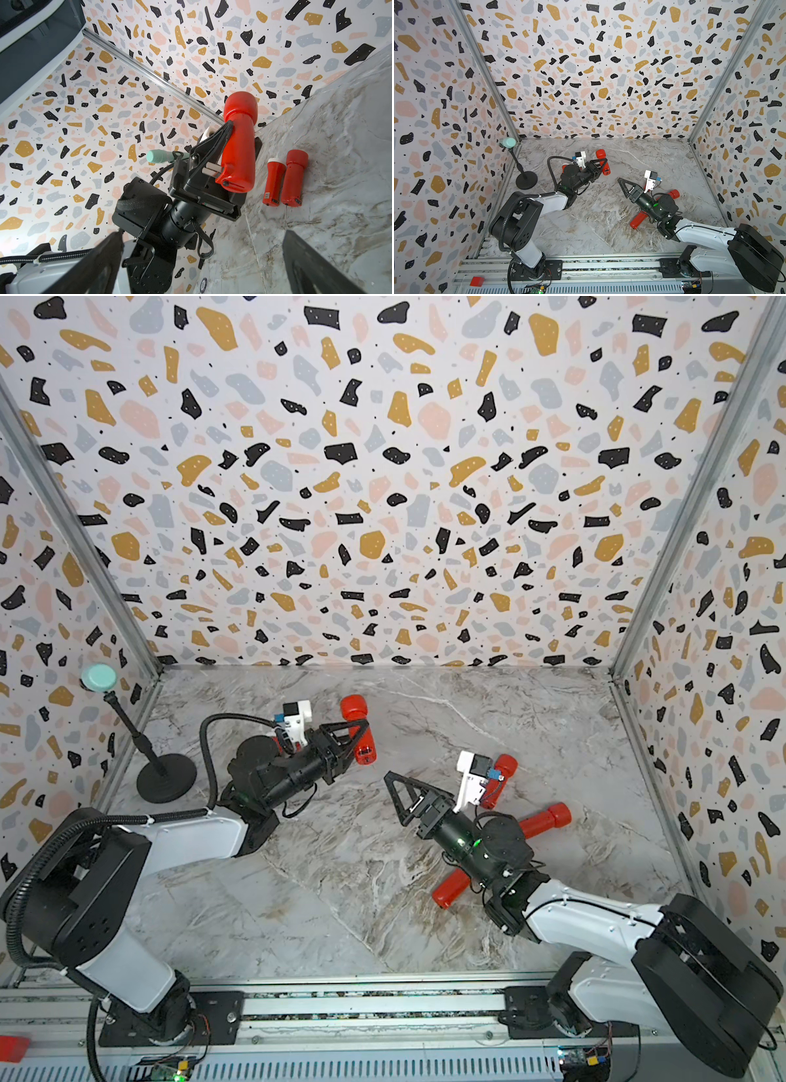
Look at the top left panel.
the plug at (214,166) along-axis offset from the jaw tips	8.5cm
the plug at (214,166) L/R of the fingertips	right
